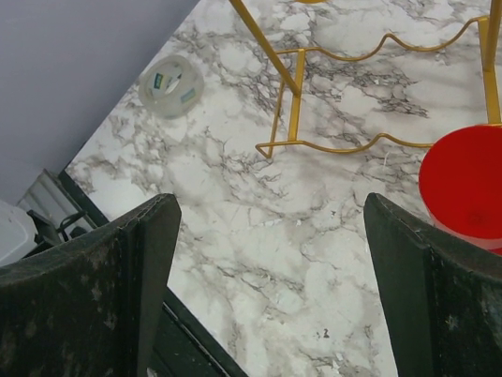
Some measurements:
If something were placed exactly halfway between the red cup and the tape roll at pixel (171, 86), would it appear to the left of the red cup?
yes
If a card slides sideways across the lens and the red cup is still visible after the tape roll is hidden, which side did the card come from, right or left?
left
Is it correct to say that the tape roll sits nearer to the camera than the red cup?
no
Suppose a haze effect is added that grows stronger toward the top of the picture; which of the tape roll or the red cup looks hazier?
the tape roll
